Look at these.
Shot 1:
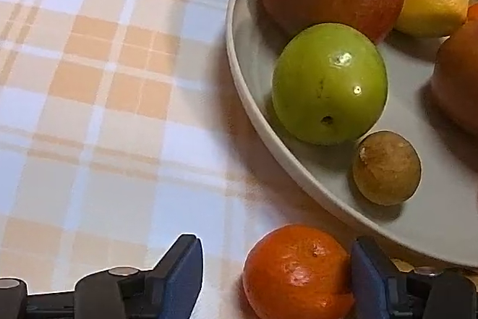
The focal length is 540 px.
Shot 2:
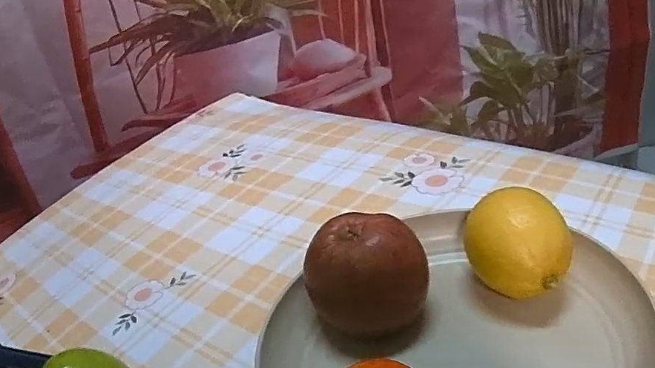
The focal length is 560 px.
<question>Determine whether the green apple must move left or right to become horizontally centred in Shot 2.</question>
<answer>right</answer>
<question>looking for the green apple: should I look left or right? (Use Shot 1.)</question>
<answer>right</answer>
